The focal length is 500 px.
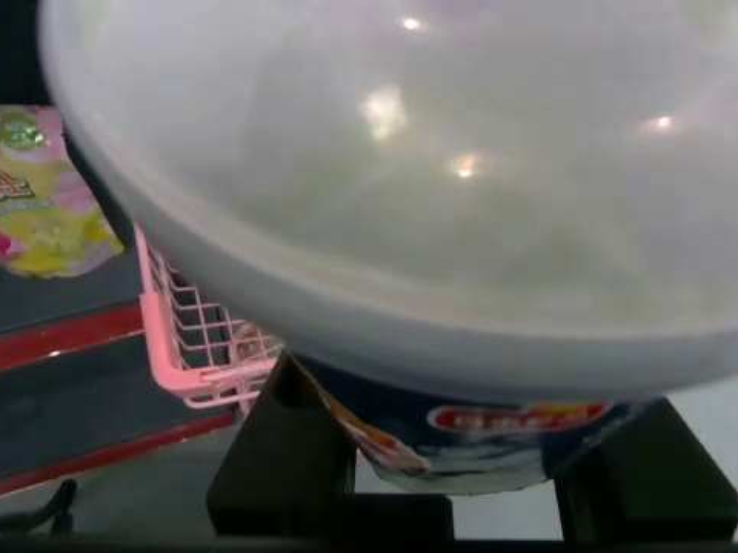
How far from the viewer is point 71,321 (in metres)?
0.60

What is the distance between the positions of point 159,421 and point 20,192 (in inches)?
21.69

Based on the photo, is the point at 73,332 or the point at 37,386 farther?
the point at 37,386

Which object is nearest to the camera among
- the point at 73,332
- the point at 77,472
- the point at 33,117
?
the point at 33,117

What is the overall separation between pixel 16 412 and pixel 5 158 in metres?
0.63

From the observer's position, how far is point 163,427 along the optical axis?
934 mm

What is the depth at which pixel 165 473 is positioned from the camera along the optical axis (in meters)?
0.99

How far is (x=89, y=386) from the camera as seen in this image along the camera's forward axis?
94.5 cm

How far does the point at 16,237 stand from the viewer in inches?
21.62

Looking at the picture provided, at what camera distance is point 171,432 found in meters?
0.94

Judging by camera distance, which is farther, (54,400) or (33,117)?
(54,400)

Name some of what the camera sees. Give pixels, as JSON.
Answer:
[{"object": "dark blue chips can", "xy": [451, 185]}]

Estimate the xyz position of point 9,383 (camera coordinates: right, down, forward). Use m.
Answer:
(-0.636, 0.191, 0.938)

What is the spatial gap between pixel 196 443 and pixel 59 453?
224mm

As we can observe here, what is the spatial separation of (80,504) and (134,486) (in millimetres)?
92

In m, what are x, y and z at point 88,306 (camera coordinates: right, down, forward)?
(-0.321, 0.035, 0.600)

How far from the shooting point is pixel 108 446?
0.92m

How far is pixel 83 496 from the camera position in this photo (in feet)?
3.16
